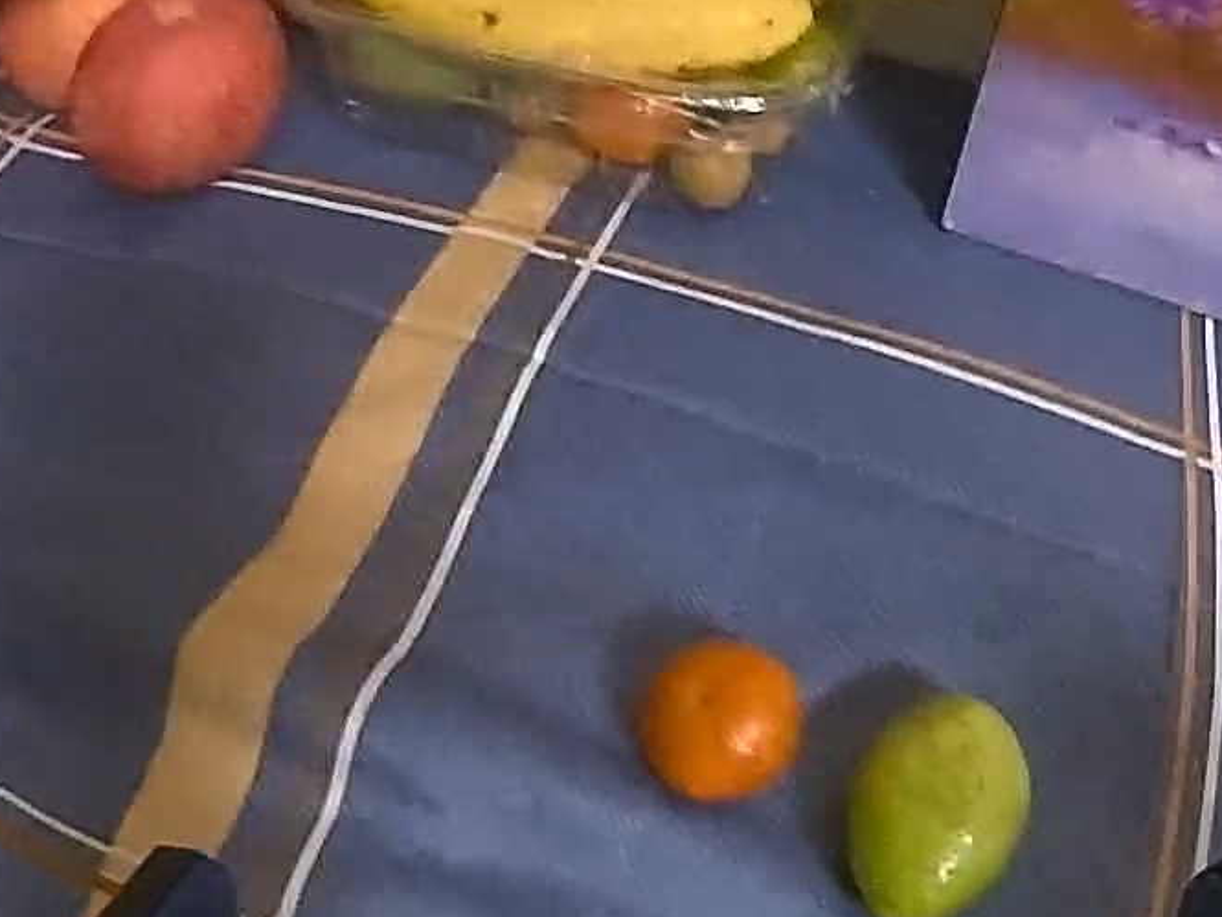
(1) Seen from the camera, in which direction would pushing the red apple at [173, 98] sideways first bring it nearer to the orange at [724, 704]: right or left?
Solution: right
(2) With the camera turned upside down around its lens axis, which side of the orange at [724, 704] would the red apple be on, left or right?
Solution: right
